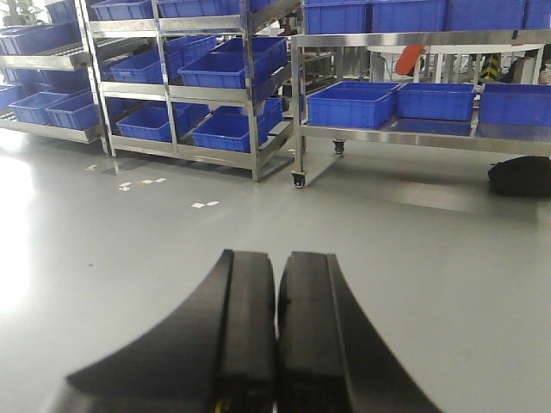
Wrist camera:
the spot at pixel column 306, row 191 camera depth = 2.4 metres
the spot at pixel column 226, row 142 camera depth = 2.6 metres
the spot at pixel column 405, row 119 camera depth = 2.4 metres
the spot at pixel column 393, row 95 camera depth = 2.4 metres
